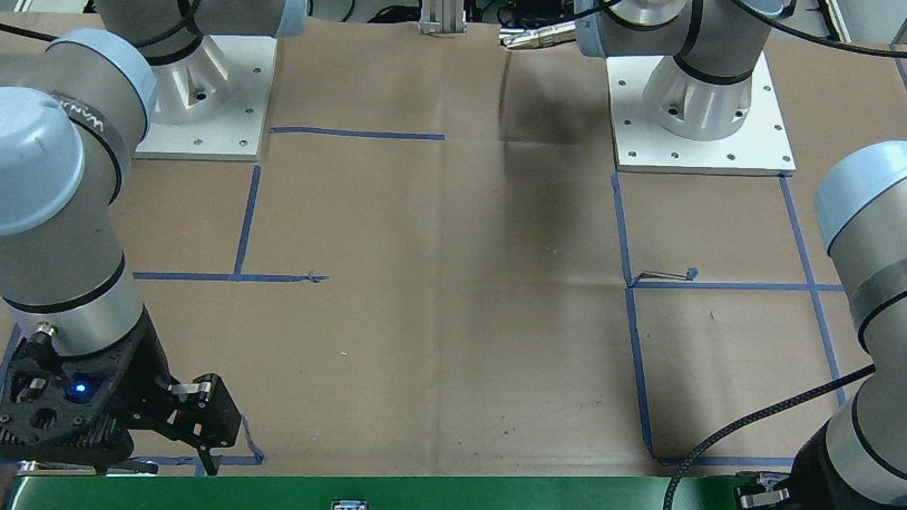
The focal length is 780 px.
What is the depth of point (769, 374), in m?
0.933
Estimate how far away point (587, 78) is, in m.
1.148
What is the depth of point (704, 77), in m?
1.027
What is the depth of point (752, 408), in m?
0.910
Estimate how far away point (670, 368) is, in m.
0.934
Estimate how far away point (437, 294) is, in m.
0.961
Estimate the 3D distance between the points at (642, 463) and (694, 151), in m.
0.475
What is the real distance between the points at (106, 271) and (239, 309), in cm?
46.5
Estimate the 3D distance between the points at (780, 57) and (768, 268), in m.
0.414
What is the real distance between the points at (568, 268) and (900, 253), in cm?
57.0
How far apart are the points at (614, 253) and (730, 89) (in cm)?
27.6
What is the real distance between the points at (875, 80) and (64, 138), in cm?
117.5
